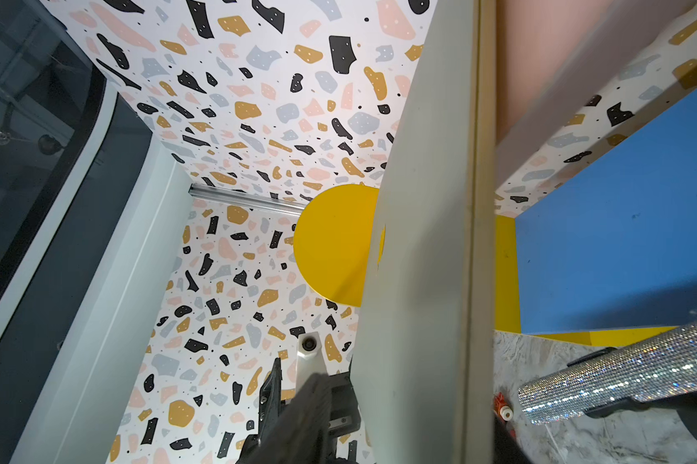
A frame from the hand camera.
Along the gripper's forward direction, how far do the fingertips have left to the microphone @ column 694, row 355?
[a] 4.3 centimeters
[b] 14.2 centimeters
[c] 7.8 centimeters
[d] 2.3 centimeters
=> c
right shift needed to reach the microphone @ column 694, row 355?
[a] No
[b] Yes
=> b
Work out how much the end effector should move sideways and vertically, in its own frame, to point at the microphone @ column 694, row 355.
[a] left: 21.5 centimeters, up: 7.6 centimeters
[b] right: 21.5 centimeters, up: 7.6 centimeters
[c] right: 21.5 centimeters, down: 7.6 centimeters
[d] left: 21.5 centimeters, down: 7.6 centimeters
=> c
